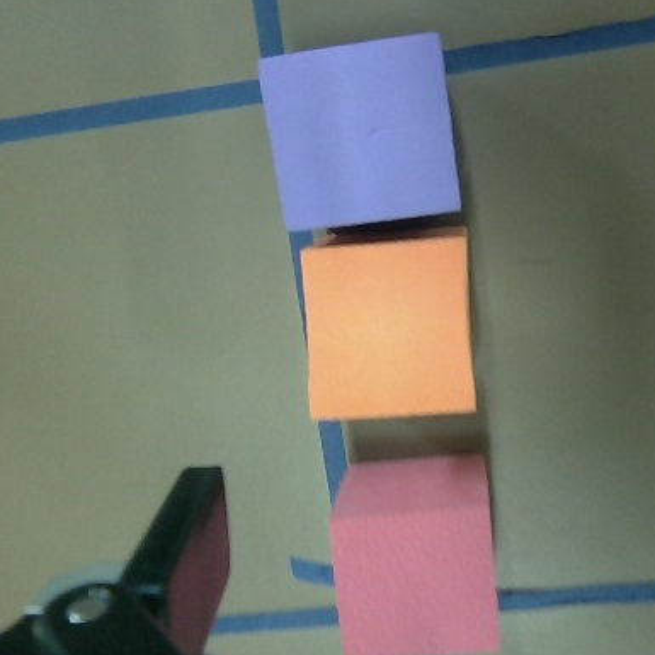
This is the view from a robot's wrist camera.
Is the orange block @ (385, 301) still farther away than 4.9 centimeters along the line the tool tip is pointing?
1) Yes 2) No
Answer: 1)
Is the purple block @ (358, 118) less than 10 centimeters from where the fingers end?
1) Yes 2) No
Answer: 2)
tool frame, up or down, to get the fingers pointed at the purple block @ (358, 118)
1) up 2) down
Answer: 1)
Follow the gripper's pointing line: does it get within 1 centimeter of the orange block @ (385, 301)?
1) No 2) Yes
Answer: 1)
